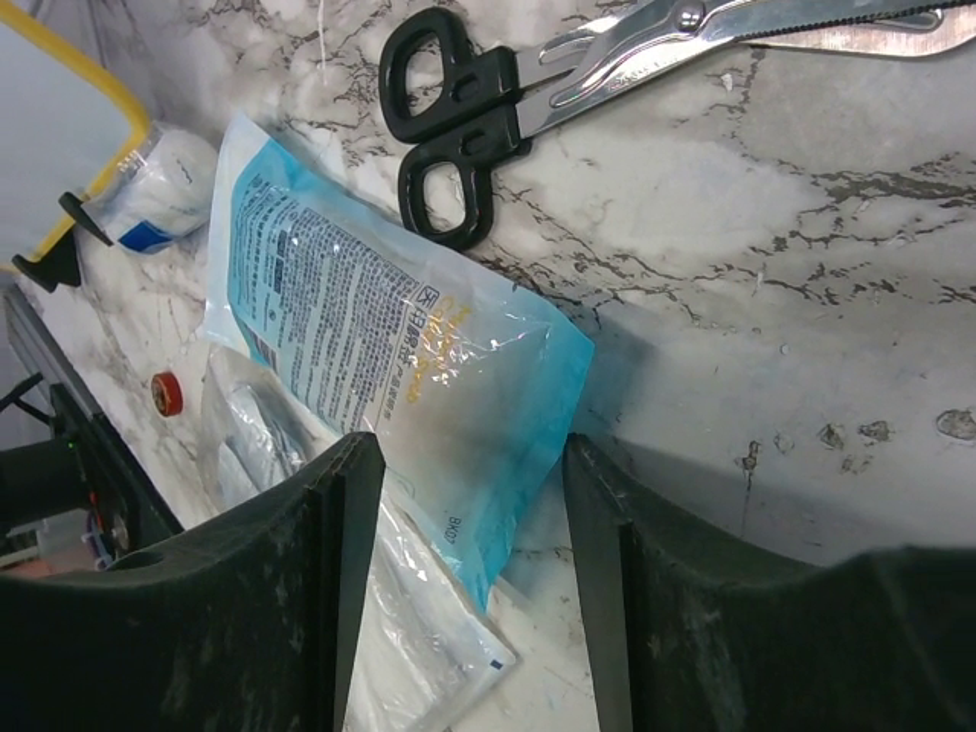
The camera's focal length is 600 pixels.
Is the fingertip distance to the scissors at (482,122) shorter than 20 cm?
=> yes
